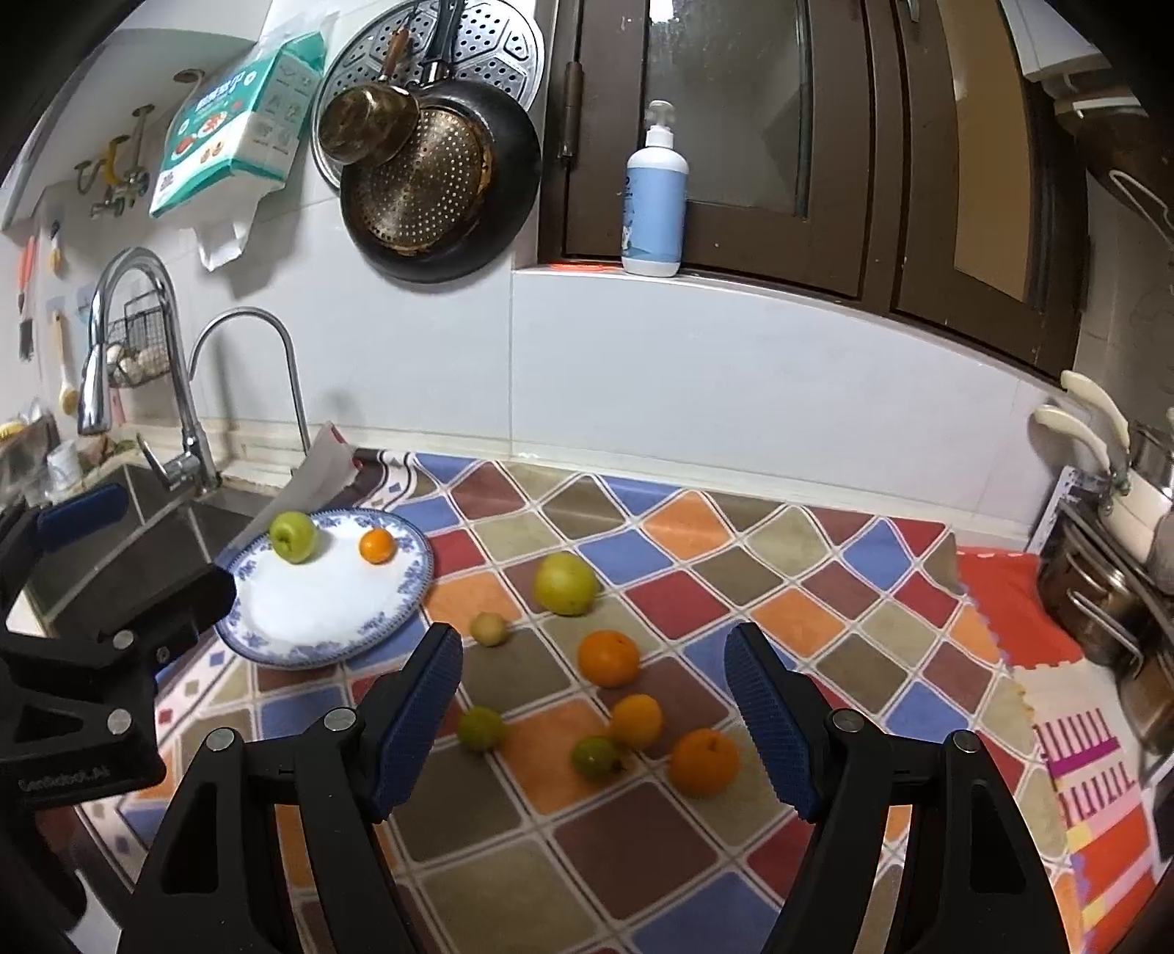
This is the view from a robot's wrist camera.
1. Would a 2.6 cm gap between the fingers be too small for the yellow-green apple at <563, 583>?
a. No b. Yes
b.
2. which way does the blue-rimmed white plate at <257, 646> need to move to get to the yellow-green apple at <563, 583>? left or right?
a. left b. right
b.
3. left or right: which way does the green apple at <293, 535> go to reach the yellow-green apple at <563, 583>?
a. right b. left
a.
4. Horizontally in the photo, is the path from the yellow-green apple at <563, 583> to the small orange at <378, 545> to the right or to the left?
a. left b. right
a.
